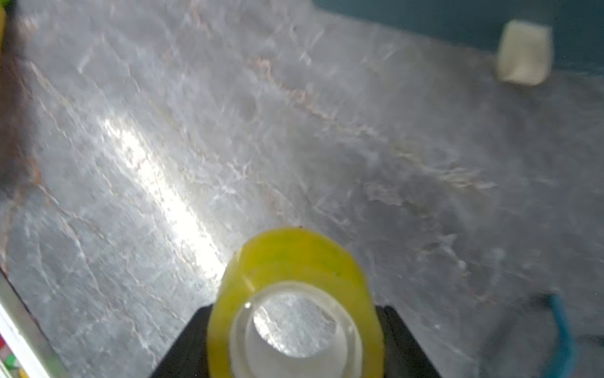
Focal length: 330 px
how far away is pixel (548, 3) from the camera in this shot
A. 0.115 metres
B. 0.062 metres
A
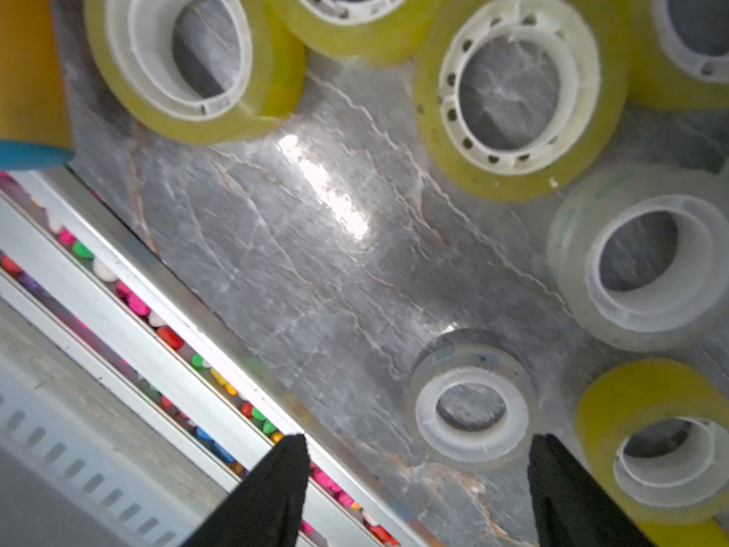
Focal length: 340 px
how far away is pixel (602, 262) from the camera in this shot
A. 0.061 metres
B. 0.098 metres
B
